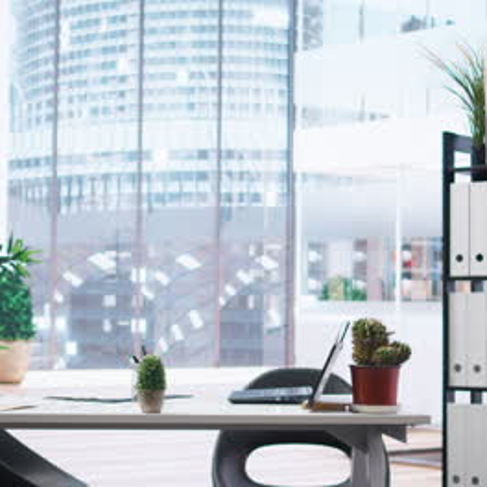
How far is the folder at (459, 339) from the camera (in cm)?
430.5
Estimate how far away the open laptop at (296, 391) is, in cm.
324.2
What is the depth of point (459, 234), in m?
4.289
